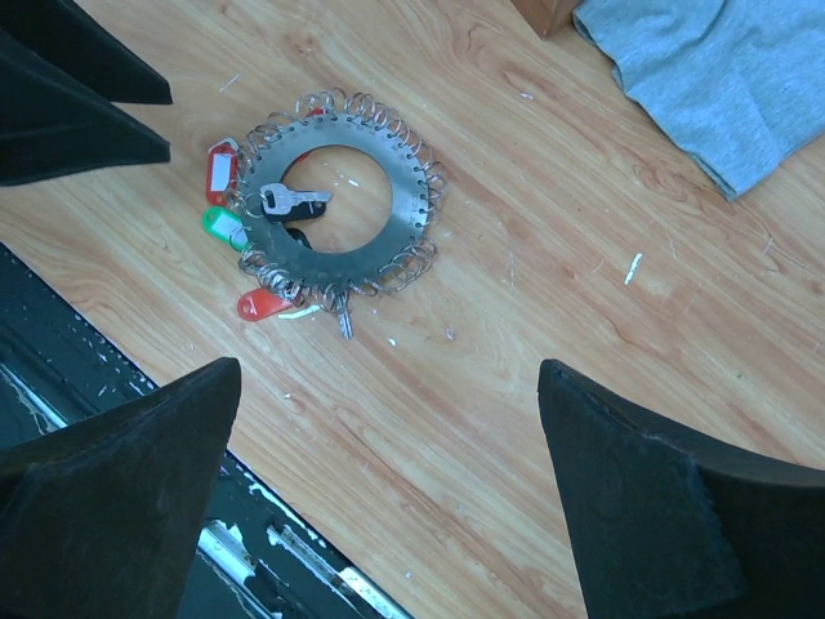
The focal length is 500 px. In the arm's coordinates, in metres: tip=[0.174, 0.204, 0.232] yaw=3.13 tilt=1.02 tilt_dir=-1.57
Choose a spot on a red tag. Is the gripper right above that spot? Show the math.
Red tag: pixel (259, 303)
Where the gripper would land: (405, 379)
Gap right in the image ≈ -0.109 m
Gap up in the image ≈ 0.056 m
Image right, in the arm's axes = (cos(yaw), sin(yaw)) = (cos(3.13), sin(3.13)) = (-1.000, 0.012)
Image up, in the arm's axes = (-sin(yaw), cos(yaw)) = (-0.012, -1.000)
Move = gap right * image right + gap up * image up = -0.109 * (-1.000, 0.012) + 0.056 * (-0.012, -1.000) = (0.108, -0.057) m
Goal = tip + move = (0.174, 0.204) + (0.108, -0.057) = (0.282, 0.147) m
Distance to move = sqrt(0.108^2 + (-0.057)^2) = 0.122 m
Lined up (within 0.02 m)? 0.122 >= 0.02, so no
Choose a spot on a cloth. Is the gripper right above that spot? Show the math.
Cloth: pixel (726, 74)
Where the gripper would land: (405, 379)
Gap right in the image ≈ 0.239 m
Gap up in the image ≈ 0.225 m
Image right, in the arm's axes = (cos(yaw), sin(yaw)) = (cos(3.13), sin(3.13)) = (-1.000, 0.012)
Image up, in the arm's axes = (-sin(yaw), cos(yaw)) = (-0.012, -1.000)
Move = gap right * image right + gap up * image up = 0.239 * (-1.000, 0.012) + 0.225 * (-0.012, -1.000) = (-0.242, -0.222) m
Goal = tip + move = (0.174, 0.204) + (-0.242, -0.222) = (-0.068, -0.018) m
Distance to move = sqrt((-0.242)^2 + (-0.222)^2) = 0.328 m
Lined up (within 0.02 m)? 0.328 >= 0.02, so no
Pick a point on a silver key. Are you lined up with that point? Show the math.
Silver key: pixel (285, 200)
Where the gripper would land: (405, 379)
Gap right in the image ≈ -0.089 m
Gap up in the image ≈ 0.130 m
Image right, in the arm's axes = (cos(yaw), sin(yaw)) = (cos(3.13), sin(3.13)) = (-1.000, 0.012)
Image up, in the arm's axes = (-sin(yaw), cos(yaw)) = (-0.012, -1.000)
Move = gap right * image right + gap up * image up = -0.089 * (-1.000, 0.012) + 0.130 * (-0.012, -1.000) = (0.087, -0.131) m
Goal = tip + move = (0.174, 0.204) + (0.087, -0.131) = (0.261, 0.073) m
Distance to move = sqrt(0.087^2 + (-0.131)^2) = 0.157 m
Lined up (within 0.02 m)? 0.157 >= 0.02, so no
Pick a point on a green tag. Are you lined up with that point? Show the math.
Green tag: pixel (222, 225)
Where the gripper would land: (405, 379)
Gap right in the image ≈ -0.139 m
Gap up in the image ≈ 0.115 m
Image right, in the arm's axes = (cos(yaw), sin(yaw)) = (cos(3.13), sin(3.13)) = (-1.000, 0.012)
Image up, in the arm's axes = (-sin(yaw), cos(yaw)) = (-0.012, -1.000)
Move = gap right * image right + gap up * image up = -0.139 * (-1.000, 0.012) + 0.115 * (-0.012, -1.000) = (0.138, -0.117) m
Goal = tip + move = (0.174, 0.204) + (0.138, -0.117) = (0.312, 0.087) m
Distance to move = sqrt(0.138^2 + (-0.117)^2) = 0.181 m
Lined up (within 0.02 m)? 0.181 >= 0.02, so no
